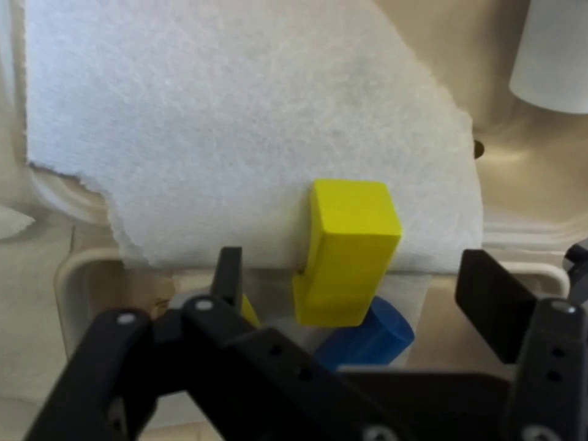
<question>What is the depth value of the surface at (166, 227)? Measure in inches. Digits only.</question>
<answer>6.7</answer>
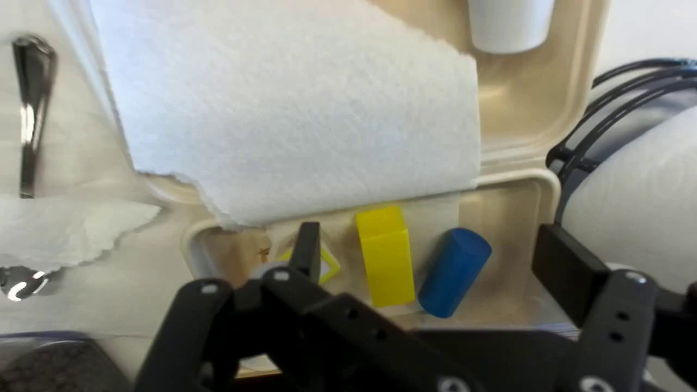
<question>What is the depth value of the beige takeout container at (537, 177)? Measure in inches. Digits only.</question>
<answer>9.1</answer>
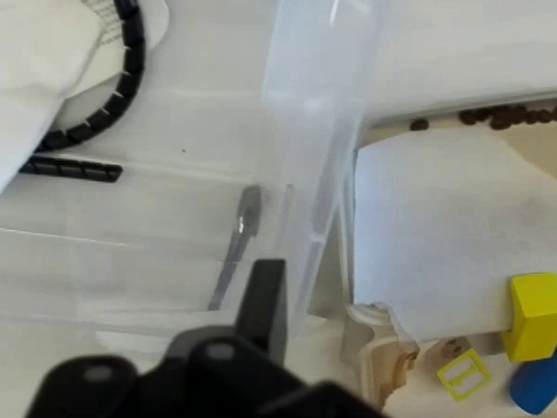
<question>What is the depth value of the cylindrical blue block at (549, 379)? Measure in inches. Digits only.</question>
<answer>18.1</answer>
